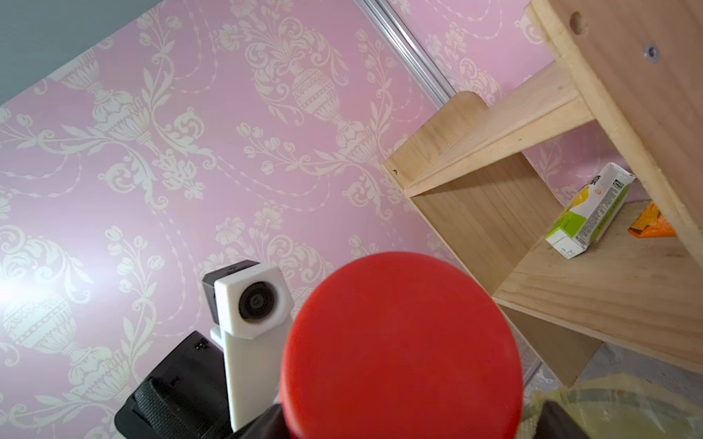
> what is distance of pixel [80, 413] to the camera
62.8 centimeters
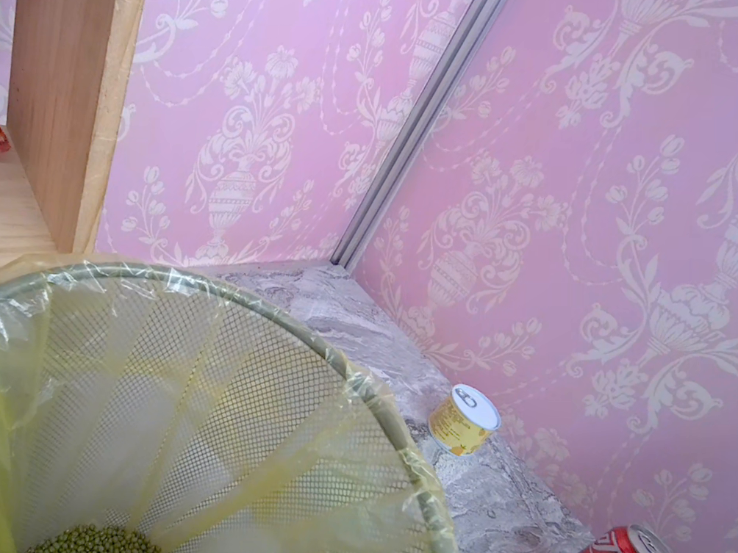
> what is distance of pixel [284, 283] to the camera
85.5 centimeters
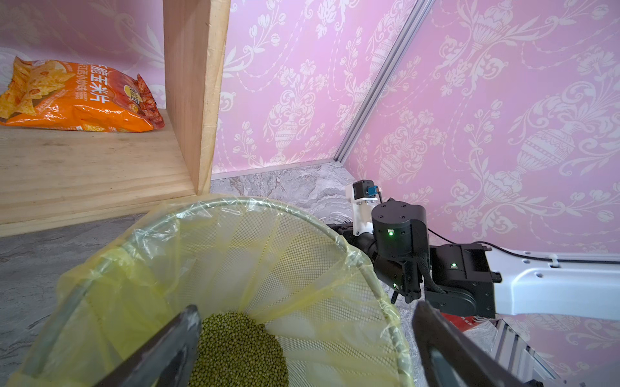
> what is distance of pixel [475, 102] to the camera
60.3 centimeters
